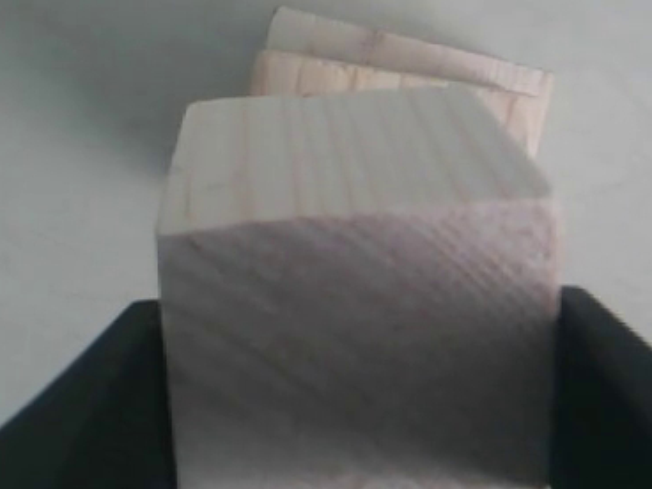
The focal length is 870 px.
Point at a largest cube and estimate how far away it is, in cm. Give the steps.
Pixel: (358, 241)
Endpoints: (166, 337), (556, 306)
Apparent span = √((556 - 166)² + (337 - 306)²) = 391 px
Actual span ≈ 4.8 cm
Distance = focal length · actual span / apparent span = 870 · 4.8 / 391 = 10.7 cm
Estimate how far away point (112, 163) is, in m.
0.331
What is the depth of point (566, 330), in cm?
10.7
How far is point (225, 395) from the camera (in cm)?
10.7
